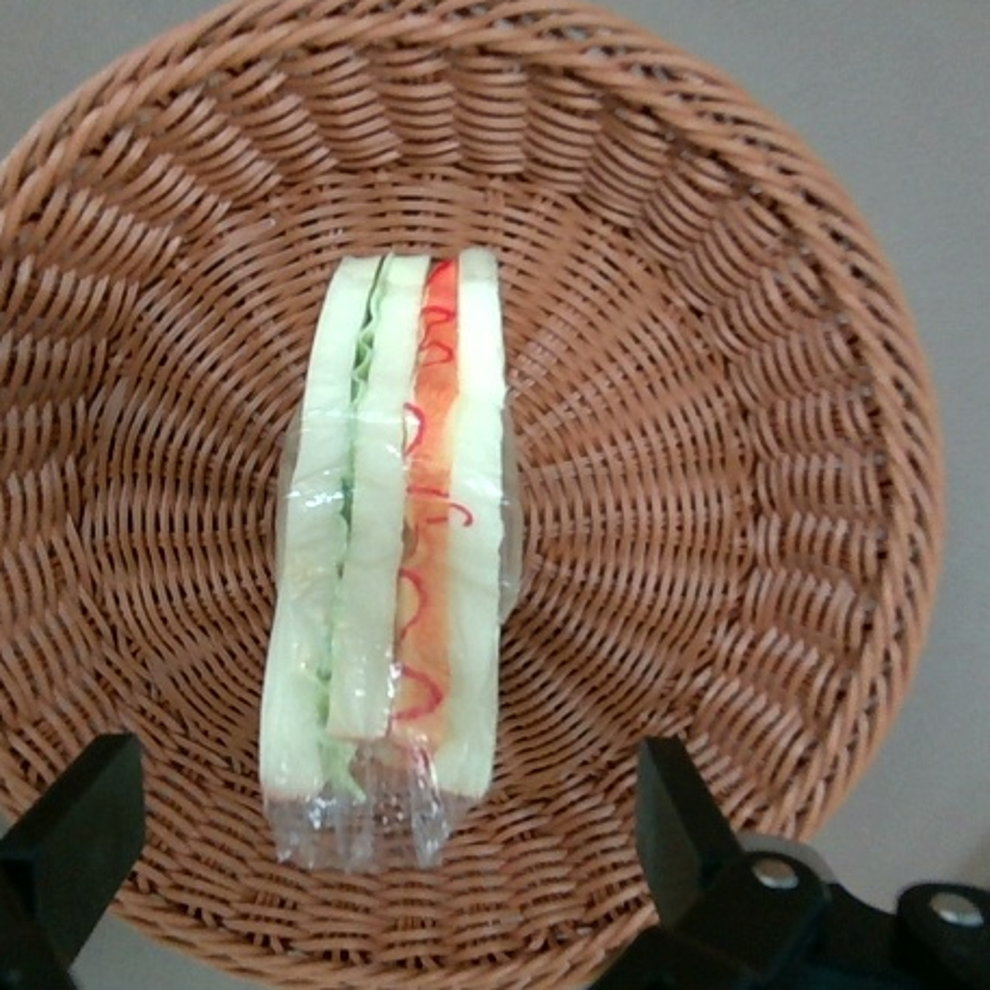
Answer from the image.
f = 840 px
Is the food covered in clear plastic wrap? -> Yes, it is.
Where is the basket located at (735, 341) left-right relative to the gripper fingers, and how far? I need it in cm. Reply in plain English. -> I need to move sideways to line up with the basket located at (735, 341), and the move is 9.7 centimeters to the right.
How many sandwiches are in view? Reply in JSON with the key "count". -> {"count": 1}
What advance is still needed to bring the fingertips level with the basket located at (735, 341)? I need it in cm. Reply in plain English. -> The approach-axis offset between the TCP and the basket located at (735, 341) is 10.7 centimeters.
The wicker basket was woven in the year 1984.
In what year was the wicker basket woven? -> In 1984
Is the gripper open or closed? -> The gripper is open.
Tell me whether the hand should shift up or down, as the wrist camera sees it, to point at the basket located at (735, 341). Reply in plain English. -> In the wrist camera image, pointing straight at the basket located at (735, 341) requires the gripper to move up.
